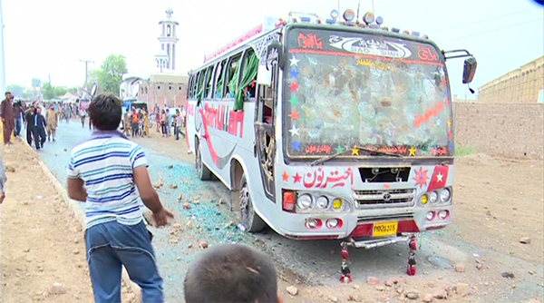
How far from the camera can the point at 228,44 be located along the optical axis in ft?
28.9

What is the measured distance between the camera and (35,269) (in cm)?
458

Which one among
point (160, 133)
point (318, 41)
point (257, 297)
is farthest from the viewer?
point (160, 133)

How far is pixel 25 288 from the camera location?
162 inches

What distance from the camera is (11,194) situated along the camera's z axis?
8.02 metres

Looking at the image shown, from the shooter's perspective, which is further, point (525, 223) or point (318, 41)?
point (525, 223)

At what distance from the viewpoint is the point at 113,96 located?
2.88m

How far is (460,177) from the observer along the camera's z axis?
13.2 metres

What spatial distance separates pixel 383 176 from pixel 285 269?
1.57 metres

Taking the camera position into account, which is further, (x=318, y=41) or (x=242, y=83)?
(x=242, y=83)

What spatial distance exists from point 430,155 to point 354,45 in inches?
60.8

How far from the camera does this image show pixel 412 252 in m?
5.05

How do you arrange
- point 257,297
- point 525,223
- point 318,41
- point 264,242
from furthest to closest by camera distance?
point 525,223 → point 264,242 → point 318,41 → point 257,297

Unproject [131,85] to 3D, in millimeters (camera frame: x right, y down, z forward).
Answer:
(-18019, -8401, 55875)

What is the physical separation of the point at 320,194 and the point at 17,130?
1727cm

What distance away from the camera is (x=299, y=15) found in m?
5.10

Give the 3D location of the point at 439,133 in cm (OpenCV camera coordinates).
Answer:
(198, -21, 516)

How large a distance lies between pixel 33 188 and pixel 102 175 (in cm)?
698

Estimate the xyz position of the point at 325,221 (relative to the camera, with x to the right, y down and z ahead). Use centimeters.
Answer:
(57, 75, 470)

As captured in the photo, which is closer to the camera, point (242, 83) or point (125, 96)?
point (242, 83)

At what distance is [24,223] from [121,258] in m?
4.27

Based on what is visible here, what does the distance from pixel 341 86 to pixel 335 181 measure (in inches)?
42.6

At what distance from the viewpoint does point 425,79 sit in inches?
205
